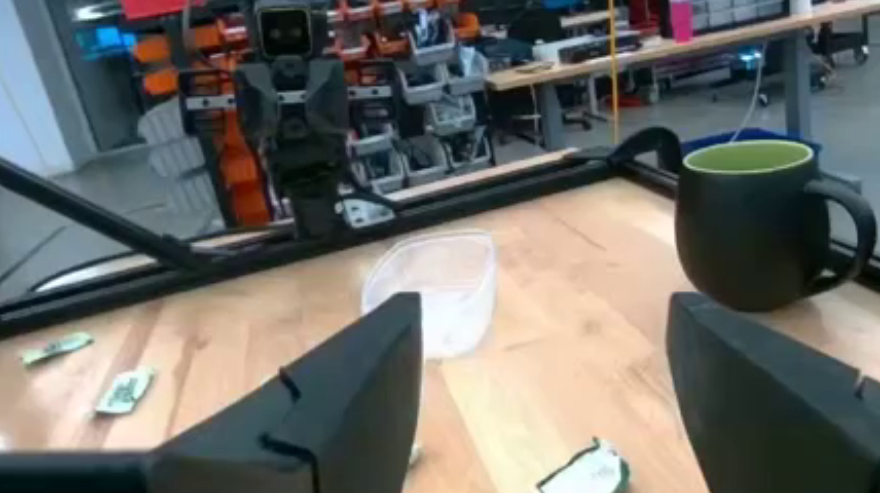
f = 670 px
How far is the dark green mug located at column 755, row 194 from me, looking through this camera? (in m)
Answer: ~0.423 m.
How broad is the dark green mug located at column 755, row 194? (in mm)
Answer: ~122 mm.
